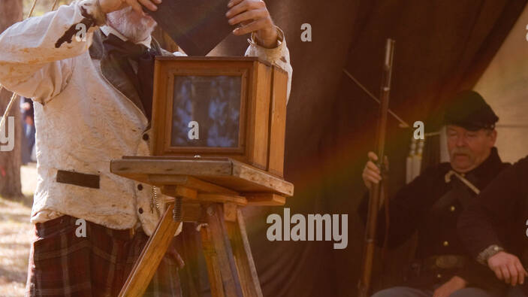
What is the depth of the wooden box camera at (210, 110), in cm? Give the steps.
Edges: (151, 117), (286, 117)
True size ≈ 29.6 cm
Apparent size = 286 - 151 = 135 px
Focal length ≈ 1120 px
Distance = focal length × true size / apparent size = 1120 × 29.6 / 135 = 245.6 cm
